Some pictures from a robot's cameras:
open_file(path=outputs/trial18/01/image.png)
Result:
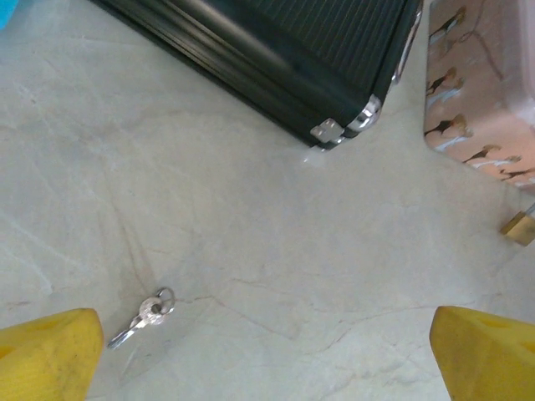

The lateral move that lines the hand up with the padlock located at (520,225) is 23.3 cm right.
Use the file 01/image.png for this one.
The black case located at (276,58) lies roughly 13.7 cm from the fingertips.
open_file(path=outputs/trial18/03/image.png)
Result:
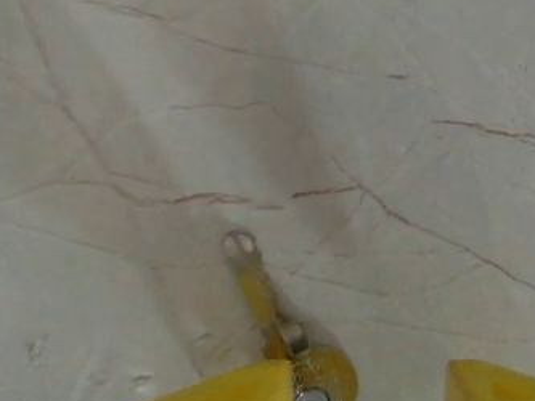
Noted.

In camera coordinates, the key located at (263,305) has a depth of 9.7 cm.
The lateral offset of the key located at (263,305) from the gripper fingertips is 1.6 cm left.
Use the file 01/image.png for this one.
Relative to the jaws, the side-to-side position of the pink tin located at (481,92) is 16.8 cm right.
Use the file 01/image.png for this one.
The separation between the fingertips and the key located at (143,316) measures 11.1 cm.
